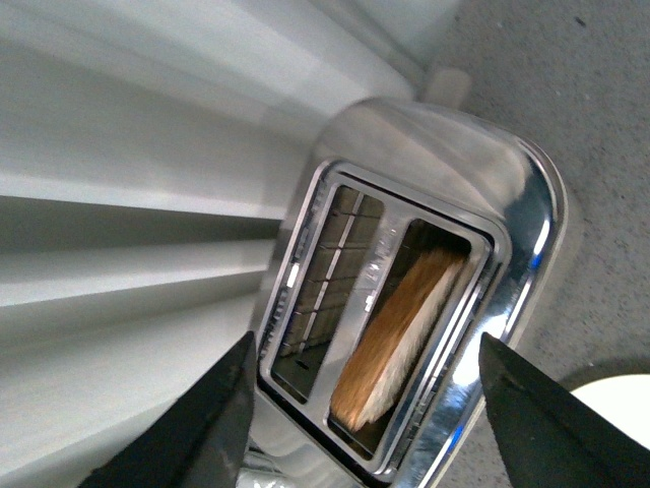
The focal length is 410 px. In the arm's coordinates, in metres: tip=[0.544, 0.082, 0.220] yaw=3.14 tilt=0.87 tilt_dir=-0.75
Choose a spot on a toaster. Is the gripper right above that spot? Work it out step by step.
Toaster: pixel (404, 178)
Going straight down, the gripper lands at: (520, 300)
Error right in the picture ~ -0.067 m
Error up in the picture ~ 0.071 m
Picture right, in the arm's axes = (cos(yaw), sin(yaw)) = (cos(3.14), sin(3.14)) = (-1.000, 0.002)
Picture up, in the arm's axes = (-sin(yaw), cos(yaw)) = (-0.002, -1.000)
Move = error right * picture right + error up * picture up = -0.067 * (-1.000, 0.002) + 0.071 * (-0.002, -1.000) = (0.067, -0.071) m
New position = tip + move = (0.544, 0.082) + (0.067, -0.071) = (0.611, 0.011) m
Length of the move = sqrt(0.067**2 + (-0.071)**2) = 0.098 m
Lined up (within 0.02 m)? 0.098 >= 0.02, so no
